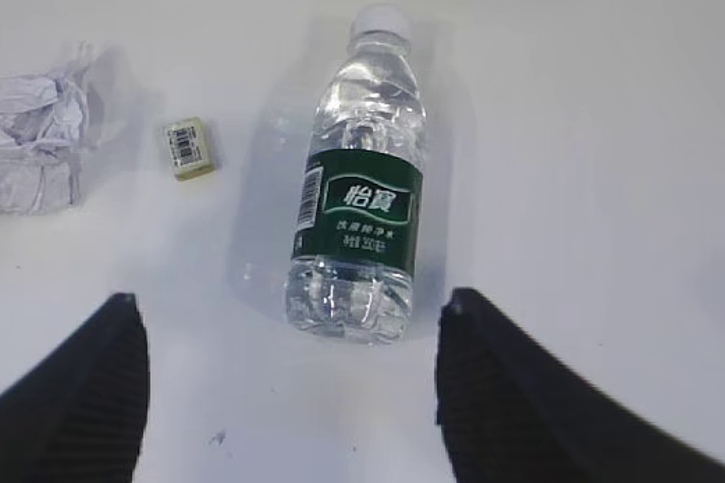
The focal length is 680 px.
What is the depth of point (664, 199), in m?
0.358
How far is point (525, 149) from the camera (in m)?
0.377
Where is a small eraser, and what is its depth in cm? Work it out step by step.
Position in the image: (187, 137)
Edge pixels: (182, 119), (195, 175)
Size in the image = √((195 − 182)² + (175 − 119)²) = 57 px
Real size ≈ 3.4 cm
Depth = focal length × real size / size in the image = 680 × 3.4 / 57 = 40.6 cm
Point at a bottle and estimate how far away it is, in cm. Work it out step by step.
Position in the image: (348, 290)
Edge pixels: (307, 162), (420, 181)
Size in the image = √((420 − 307)² + (181 − 162)²) = 115 px
Real size ≈ 5.6 cm
Depth = focal length × real size / size in the image = 680 × 5.6 / 115 = 33.1 cm
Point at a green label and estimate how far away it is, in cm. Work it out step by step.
Position in the image: (361, 201)
Edge pixels: (302, 200), (417, 217)
Size in the image = √((417 − 302)² + (217 − 200)²) = 116 px
Real size ≈ 5.6 cm
Depth = focal length × real size / size in the image = 680 × 5.6 / 116 = 32.8 cm
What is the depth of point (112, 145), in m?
0.405
